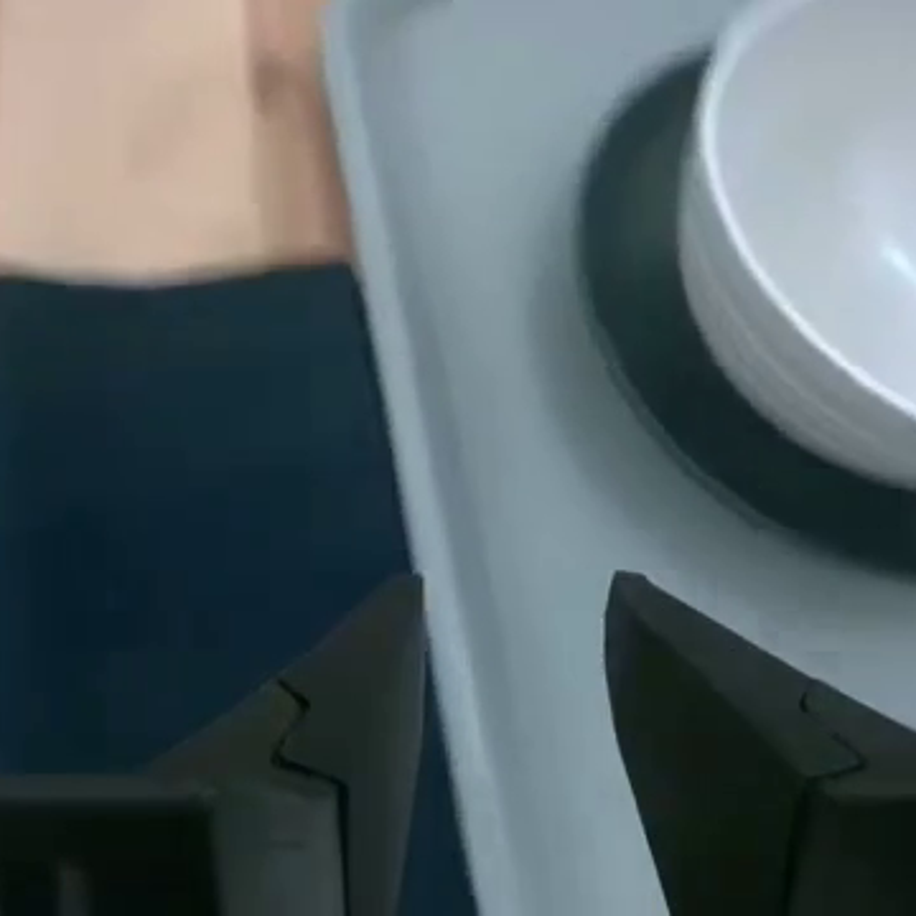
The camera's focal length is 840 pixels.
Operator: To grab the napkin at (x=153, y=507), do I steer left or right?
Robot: left
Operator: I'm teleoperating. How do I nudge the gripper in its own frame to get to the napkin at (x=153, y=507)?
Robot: left: 8.8 cm, down: 3.5 cm, forward: 11.0 cm
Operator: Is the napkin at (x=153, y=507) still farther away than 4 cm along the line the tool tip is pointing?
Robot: yes
